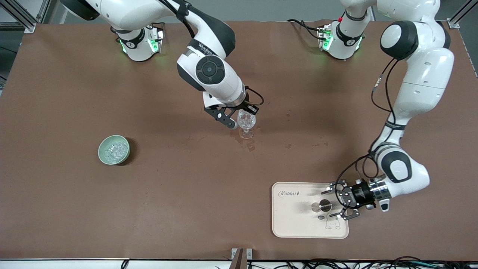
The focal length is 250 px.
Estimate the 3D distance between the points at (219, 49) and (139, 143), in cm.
71.4
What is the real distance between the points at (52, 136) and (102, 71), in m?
0.396
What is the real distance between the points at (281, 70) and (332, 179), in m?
0.591
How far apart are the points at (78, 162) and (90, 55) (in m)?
0.592
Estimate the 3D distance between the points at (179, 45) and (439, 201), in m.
1.419
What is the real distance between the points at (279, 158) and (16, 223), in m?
1.138
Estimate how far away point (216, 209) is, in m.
1.027
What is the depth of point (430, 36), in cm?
71.9
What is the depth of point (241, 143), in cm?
112.6
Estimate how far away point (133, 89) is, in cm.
124.2
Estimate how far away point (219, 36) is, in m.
0.609
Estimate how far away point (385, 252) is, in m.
0.956
